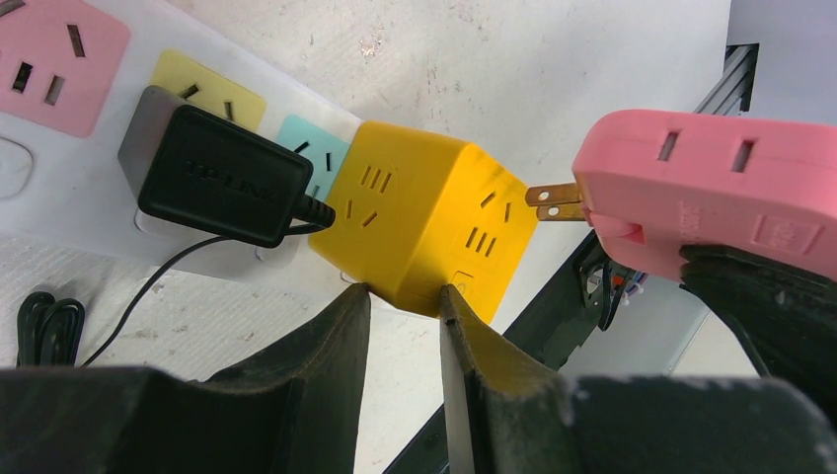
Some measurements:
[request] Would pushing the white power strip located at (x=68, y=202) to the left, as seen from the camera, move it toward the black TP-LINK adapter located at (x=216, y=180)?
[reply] No.
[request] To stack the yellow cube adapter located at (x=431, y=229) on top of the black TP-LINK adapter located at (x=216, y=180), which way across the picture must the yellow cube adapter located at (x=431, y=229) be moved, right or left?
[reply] Left.
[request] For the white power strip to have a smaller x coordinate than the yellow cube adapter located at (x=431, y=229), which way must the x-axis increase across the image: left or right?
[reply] Right.
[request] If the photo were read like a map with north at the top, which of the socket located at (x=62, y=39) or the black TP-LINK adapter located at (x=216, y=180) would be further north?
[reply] The socket.
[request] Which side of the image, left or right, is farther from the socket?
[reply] Right.
